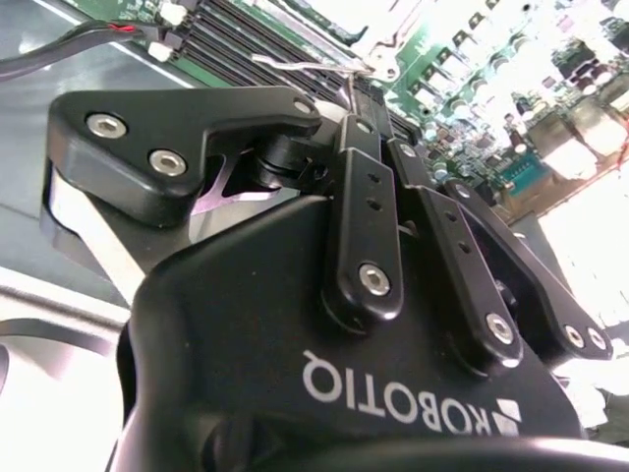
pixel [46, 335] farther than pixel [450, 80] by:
0.072 m
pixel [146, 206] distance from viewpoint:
0.069 m
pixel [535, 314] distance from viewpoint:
0.088 m
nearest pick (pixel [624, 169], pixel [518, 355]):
Pixel [518, 355]
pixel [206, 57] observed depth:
0.205 m
